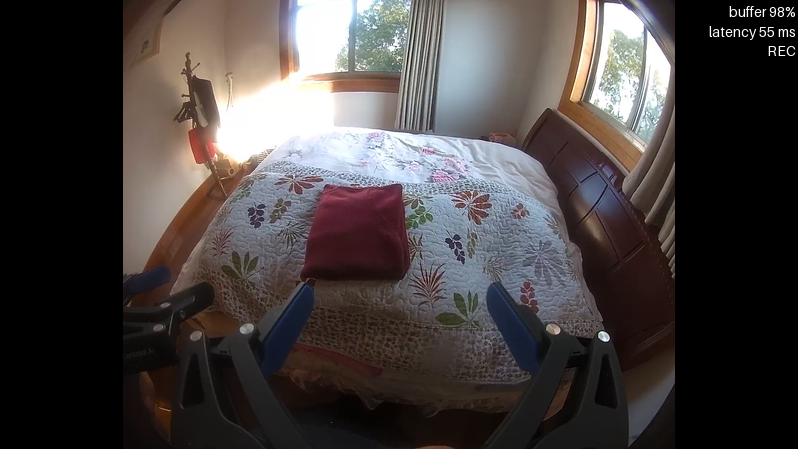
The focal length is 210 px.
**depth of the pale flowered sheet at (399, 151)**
Estimated at 52.4 inches.

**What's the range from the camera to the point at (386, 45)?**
The depth is 63.0 inches.

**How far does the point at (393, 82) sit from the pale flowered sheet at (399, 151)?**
approx 43.2 inches

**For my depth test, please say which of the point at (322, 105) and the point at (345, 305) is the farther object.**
I'd go with the point at (322, 105).

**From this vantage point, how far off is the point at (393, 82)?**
It's about 71.0 inches away.

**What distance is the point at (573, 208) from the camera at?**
The camera is 36.9 inches from the point at (573, 208).

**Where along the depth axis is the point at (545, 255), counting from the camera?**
Approximately 22.5 inches.

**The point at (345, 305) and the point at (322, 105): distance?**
Straight line: 90.9 inches.

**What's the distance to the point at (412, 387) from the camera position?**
It's about 20.1 inches away.

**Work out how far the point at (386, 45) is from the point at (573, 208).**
About 87.5 inches.

